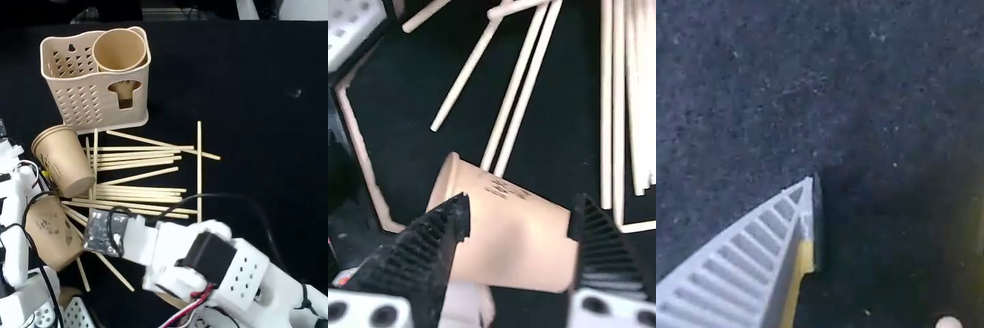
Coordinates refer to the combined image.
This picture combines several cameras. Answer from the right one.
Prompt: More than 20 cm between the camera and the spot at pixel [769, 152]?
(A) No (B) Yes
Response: (A)

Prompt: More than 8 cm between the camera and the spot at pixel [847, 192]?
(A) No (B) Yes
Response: (B)

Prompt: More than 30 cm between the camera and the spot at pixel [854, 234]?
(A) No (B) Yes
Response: (A)

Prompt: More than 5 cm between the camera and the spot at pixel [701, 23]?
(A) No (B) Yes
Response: (B)

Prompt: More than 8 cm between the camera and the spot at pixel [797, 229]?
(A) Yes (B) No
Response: (A)

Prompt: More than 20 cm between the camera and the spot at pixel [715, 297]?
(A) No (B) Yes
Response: (A)

